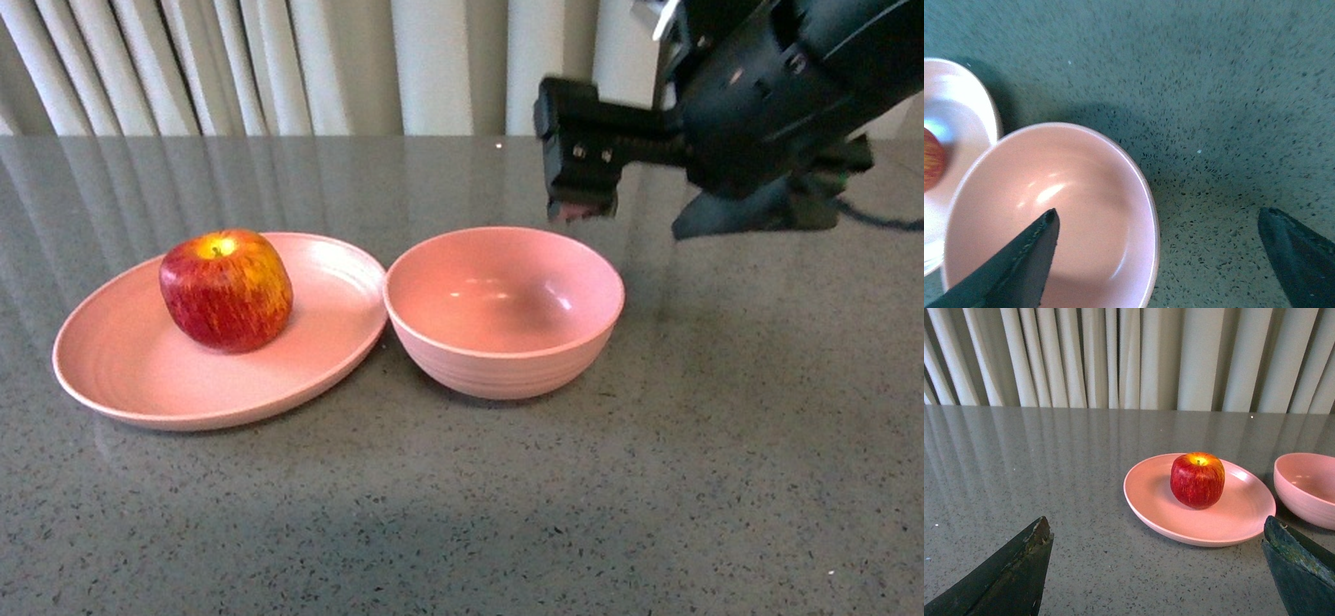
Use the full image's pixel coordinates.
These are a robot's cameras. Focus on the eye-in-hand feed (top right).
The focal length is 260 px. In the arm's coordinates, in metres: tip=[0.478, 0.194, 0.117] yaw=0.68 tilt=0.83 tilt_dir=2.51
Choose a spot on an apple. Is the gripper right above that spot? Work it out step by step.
Apple: pixel (932, 167)
Spot straight below the gripper: (1161, 217)
Gap right in the image ≈ -0.189 m
Gap up in the image ≈ 0.038 m
Image right, in the arm's axes = (cos(yaw), sin(yaw)) = (cos(0.68), sin(0.68)) = (0.778, 0.629)
Image up, in the arm's axes = (-sin(yaw), cos(yaw)) = (-0.629, 0.778)
Move = gap right × image right + gap up × image up = -0.189 × (0.778, 0.629) + 0.038 × (-0.629, 0.778) = (-0.171, -0.089) m
New position = tip + move = (0.478, 0.194) + (-0.171, -0.089) = (0.307, 0.105) m
Distance to move = √((-0.171)² + (-0.089)²) = 0.193 m
Lined up (within 0.02 m)? 0.193 ≥ 0.02, so no
